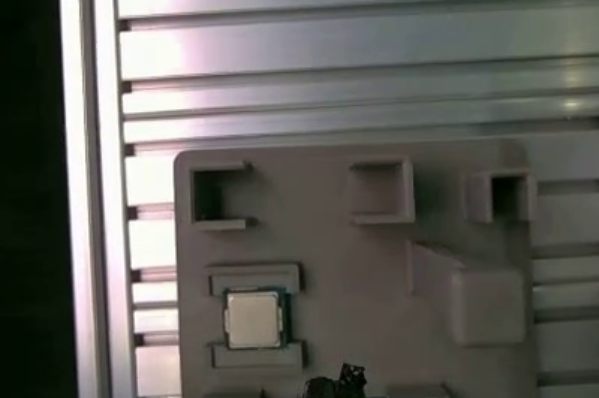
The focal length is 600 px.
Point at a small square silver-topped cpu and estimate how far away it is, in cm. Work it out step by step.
Pixel: (255, 311)
Edge pixels: (225, 320), (282, 320)
Size in the image = 282 - 225 = 57 px
True size ≈ 3.4 cm
Distance = focal length · true size / size in the image = 600 · 3.4 / 57 = 35.8 cm
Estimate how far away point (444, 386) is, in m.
0.36
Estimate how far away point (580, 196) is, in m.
0.37
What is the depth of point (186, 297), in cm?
36.7
